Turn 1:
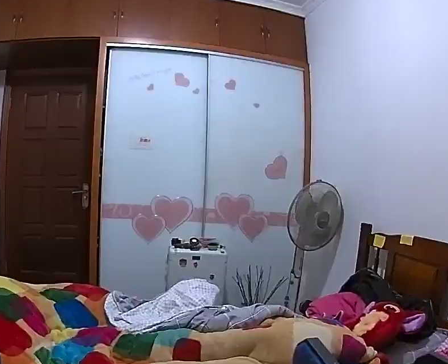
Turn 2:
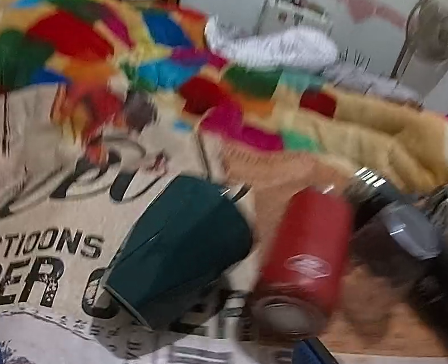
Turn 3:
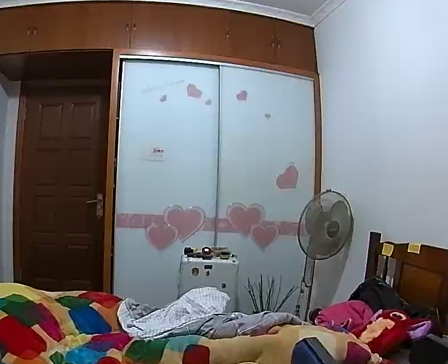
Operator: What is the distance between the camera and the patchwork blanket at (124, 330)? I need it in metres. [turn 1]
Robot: The camera is 1.00m from the patchwork blanket at (124, 330).
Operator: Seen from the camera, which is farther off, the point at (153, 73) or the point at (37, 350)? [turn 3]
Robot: It would be the point at (153, 73).
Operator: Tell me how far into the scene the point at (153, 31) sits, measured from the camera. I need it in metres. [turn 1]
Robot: Somewhere near 2.29m.
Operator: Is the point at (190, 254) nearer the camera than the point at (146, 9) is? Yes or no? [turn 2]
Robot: Yes.
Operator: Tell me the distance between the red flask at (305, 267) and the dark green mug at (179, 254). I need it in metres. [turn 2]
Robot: About 0.08m.
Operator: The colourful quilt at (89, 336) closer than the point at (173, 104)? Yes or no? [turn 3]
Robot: Yes.
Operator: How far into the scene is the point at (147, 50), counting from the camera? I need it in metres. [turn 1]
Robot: 2.31m.
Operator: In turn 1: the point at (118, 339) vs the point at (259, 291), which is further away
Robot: The point at (259, 291) is more distant.
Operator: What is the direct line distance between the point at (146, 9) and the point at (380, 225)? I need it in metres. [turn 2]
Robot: Straight line: 0.88m.
